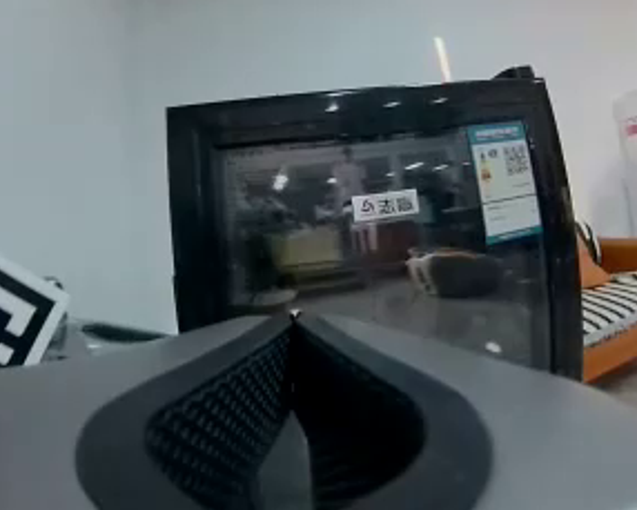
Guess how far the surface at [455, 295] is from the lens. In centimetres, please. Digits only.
32.2
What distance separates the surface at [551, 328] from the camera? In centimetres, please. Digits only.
32.5
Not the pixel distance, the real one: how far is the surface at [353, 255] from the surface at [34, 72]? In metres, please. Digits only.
1.181
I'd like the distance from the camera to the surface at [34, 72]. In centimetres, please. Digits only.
75.7
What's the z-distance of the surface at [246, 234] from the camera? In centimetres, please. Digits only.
30.7
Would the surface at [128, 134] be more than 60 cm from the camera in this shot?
yes
